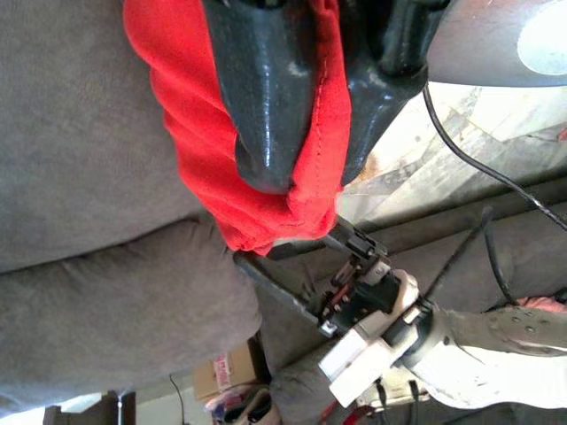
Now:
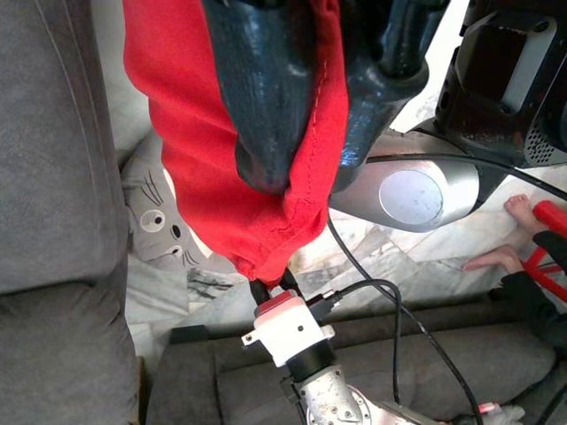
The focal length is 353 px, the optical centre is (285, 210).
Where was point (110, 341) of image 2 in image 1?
[229, 267]
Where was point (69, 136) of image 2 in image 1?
[144, 76]
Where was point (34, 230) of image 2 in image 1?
[139, 179]
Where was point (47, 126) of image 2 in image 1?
[123, 69]
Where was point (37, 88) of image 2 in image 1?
[104, 30]
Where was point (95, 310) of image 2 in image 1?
[209, 242]
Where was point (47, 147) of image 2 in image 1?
[128, 92]
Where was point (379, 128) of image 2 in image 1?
on the gripper
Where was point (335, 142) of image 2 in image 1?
on the gripper
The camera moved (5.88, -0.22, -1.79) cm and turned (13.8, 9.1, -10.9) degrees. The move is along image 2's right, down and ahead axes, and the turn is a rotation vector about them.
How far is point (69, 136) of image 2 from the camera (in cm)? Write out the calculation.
Same point in image 1: (144, 76)
Lens distortion: small
Without the rotation = (144, 76) rotated by (-13.8, -9.1, 10.9) degrees = (108, 131)
Disparity in x = 108 − 69 = 39 px
Pixels from centre = 108 − 285 = -177 px
Depth = (focal length × move right − pixels from centre × move ahead) / disparity = (353 × 5.88 − (-177) × (-1.79)) / 39 = (2075.64 − 316.83) / 39 = 1758.81 / 39 = 45.1 cm
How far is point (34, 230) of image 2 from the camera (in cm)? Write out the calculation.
Same point in image 1: (139, 179)
Lens distortion: small
Without the rotation = (139, 179) rotated by (-13.8, -9.1, 10.9) degrees = (70, 230)
Disparity in x = 70 − 34 = 36 px
Pixels from centre = 70 − 285 = -215 px
Depth = (focal length × move right − pixels from centre × move ahead) / disparity = (353 × 5.88 − (-215) × (-1.79)) / 36 = (2075.64 − 384.85) / 36 = 1690.79 / 36 = 47.0 cm
